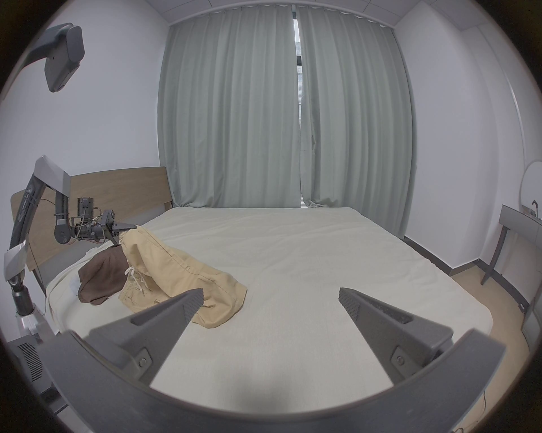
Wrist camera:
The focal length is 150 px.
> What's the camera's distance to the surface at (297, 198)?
1.46 meters.
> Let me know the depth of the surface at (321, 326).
0.30 meters.
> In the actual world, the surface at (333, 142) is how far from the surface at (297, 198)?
0.65 meters.
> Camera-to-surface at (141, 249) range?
0.32 meters.
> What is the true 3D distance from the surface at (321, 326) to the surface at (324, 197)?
1.26 meters.
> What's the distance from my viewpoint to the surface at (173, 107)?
1.15 meters.
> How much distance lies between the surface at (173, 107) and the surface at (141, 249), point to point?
1.65 meters.
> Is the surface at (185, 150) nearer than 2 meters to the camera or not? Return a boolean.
True
